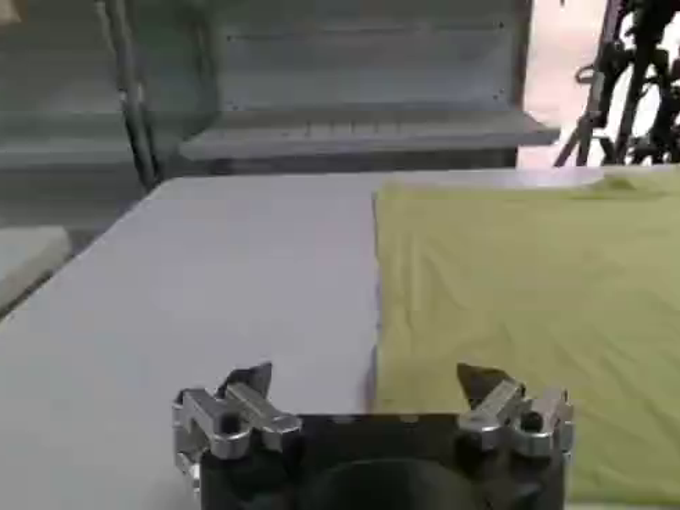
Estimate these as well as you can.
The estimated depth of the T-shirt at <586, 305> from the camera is 33.2 cm.
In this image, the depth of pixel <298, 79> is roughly 137.2 cm.
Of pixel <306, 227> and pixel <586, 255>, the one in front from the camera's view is pixel <586, 255>.
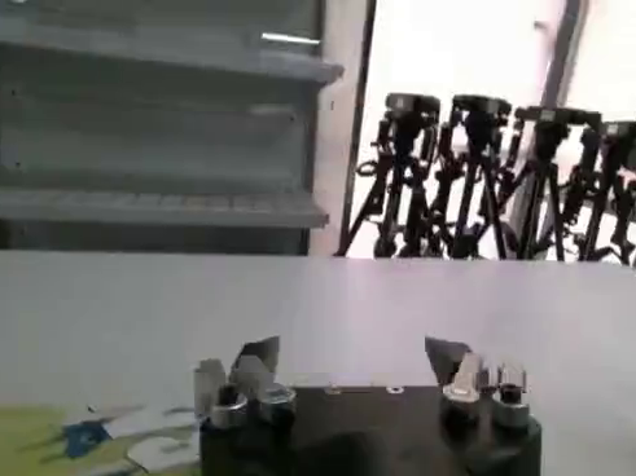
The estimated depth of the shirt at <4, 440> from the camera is 25.9 cm.
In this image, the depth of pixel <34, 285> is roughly 45.9 cm.
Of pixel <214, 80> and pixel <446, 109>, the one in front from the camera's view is pixel <214, 80>.
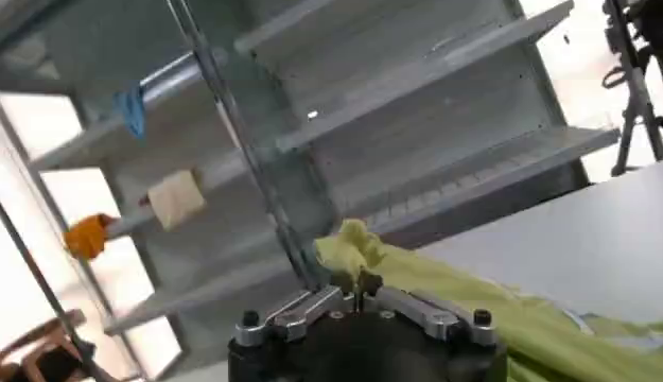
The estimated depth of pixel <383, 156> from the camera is 140.6 cm.
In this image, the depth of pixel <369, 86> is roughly 139.0 cm.
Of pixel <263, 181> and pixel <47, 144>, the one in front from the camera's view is pixel <263, 181>.
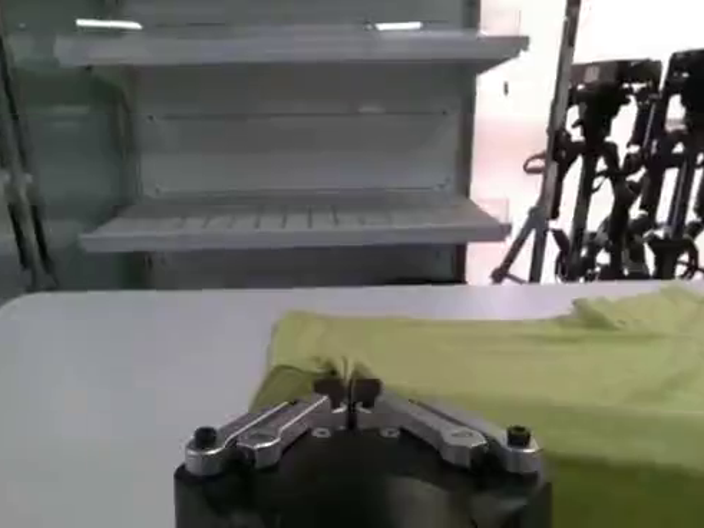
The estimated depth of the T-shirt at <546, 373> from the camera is 36.5 cm.
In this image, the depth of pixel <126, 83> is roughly 117.3 cm.
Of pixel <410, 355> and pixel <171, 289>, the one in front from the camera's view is pixel <410, 355>.
